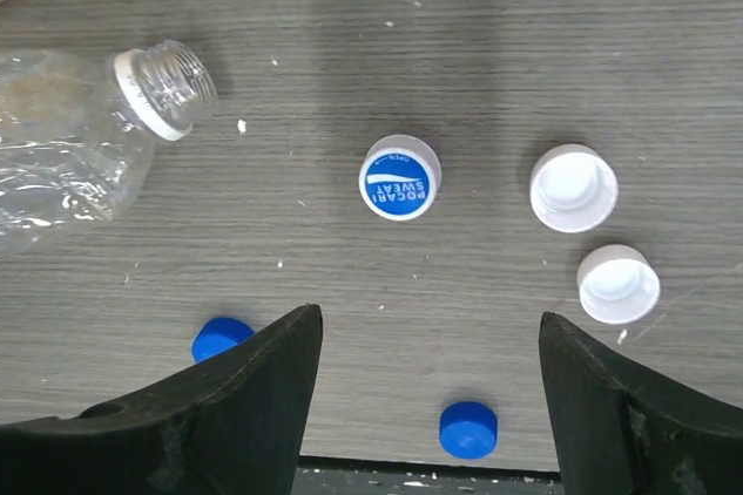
1. Slicing the image top to bottom at a point between the bottle at 52,120 and the white cap at 615,276, would the white cap at 615,276 be in the left or right half?
a) left b) right
b
2. Suppose a tracker confused the two and placed the white cap at 615,276 at the blue cap at 466,419's location. In the image, is its error toward the right or left?
a) right b) left
b
3. In which direction, rightward or leftward from the camera, would a sideways sweep of the bottle at 52,120 bring it into contact with the blue cap at 466,419?
a) leftward b) rightward
b
4. Assuming identical actual sizes, which would cover fewer pixels: the bottle at 52,120 or the blue cap at 466,419?
a) the bottle b) the blue cap
b
